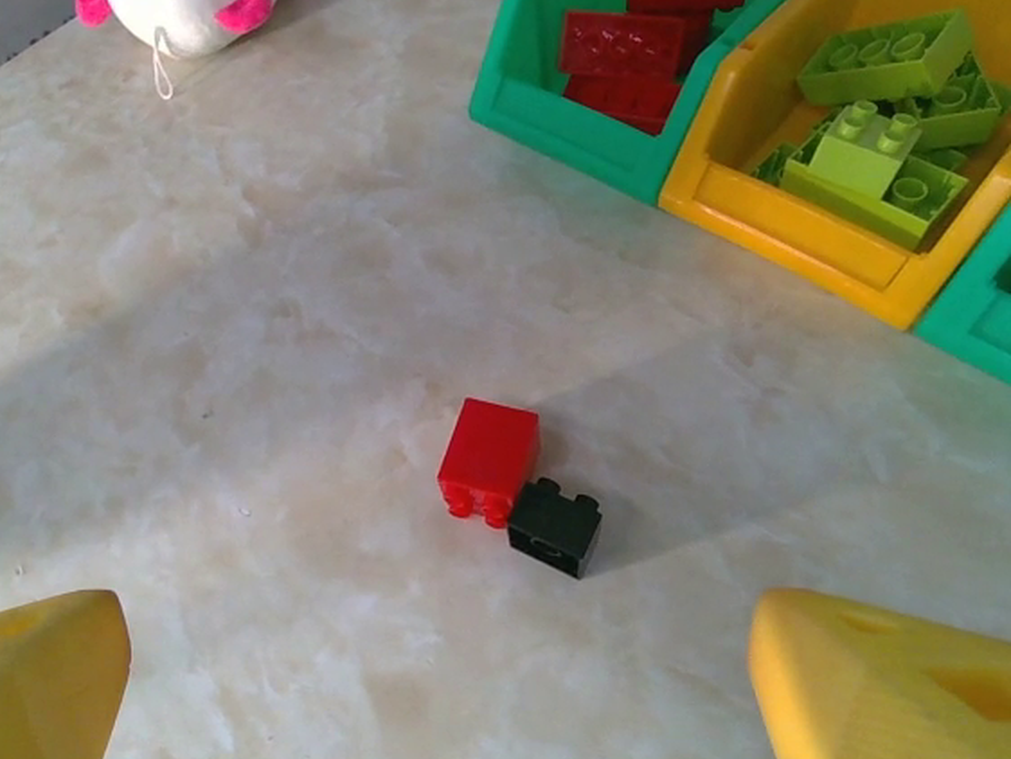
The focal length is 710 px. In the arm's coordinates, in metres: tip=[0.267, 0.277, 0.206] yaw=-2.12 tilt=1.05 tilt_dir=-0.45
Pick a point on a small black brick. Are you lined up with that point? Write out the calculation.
Small black brick: pixel (554, 524)
Going straight down, the gripper lands at: (522, 752)
Offset right in the image ≈ 0.018 m
Offset up in the image ≈ 0.073 m
Image right, in the arm's axes = (cos(yaw), sin(yaw)) = (cos(-2.12), sin(-2.12)) = (-0.522, -0.853)
Image up, in the arm's axes = (-sin(yaw), cos(yaw)) = (0.853, -0.522)
Move = offset right × image right + offset up × image up = 0.018 × (-0.522, -0.853) + 0.073 × (0.853, -0.522) = (0.053, -0.053) m
Target = tip + move = (0.267, 0.277) + (0.053, -0.053) = (0.320, 0.224) m
Length of the move = √(0.053² + (-0.053)²) = 0.075 m
Lined up (within 0.02 m)? 0.075 ≥ 0.02, so no
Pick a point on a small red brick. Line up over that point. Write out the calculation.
Small red brick: pixel (490, 457)
Going straight down, the gripper lands at: (522, 752)
Offset right in the image ≈ -0.005 m
Offset up in the image ≈ 0.101 m
Image right, in the arm's axes = (cos(yaw), sin(yaw)) = (cos(-2.12), sin(-2.12)) = (-0.522, -0.853)
Image up, in the arm's axes = (-sin(yaw), cos(yaw)) = (0.853, -0.522)
Move = offset right × image right + offset up × image up = -0.005 × (-0.522, -0.853) + 0.101 × (0.853, -0.522) = (0.089, -0.048) m
Target = tip + move = (0.267, 0.277) + (0.089, -0.048) = (0.356, 0.229) m
Length of the move = √(0.089² + (-0.048)²) = 0.101 m
Lined up to begin with (within 0.02 m)? 0.101 ≥ 0.02, so no
